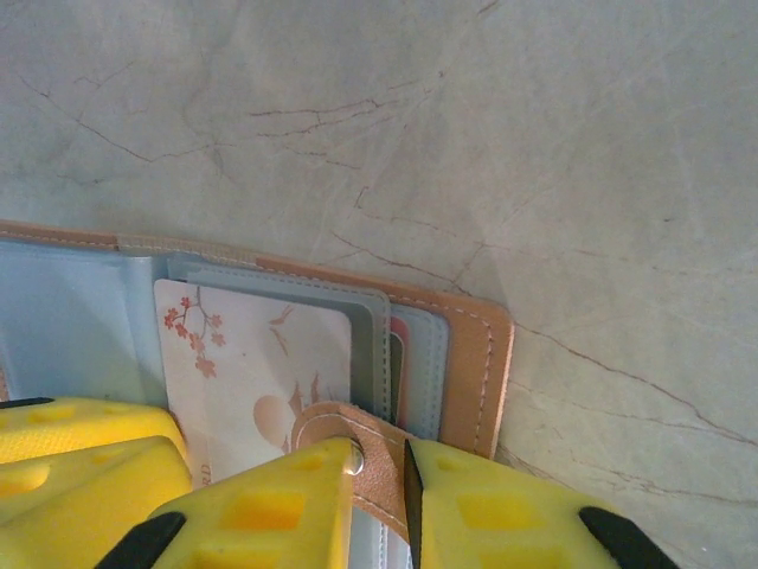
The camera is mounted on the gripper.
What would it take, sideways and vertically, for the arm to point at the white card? Jog 2.9 cm to the left and 1.2 cm up.
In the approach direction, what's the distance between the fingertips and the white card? 1.7 cm along the approach axis.
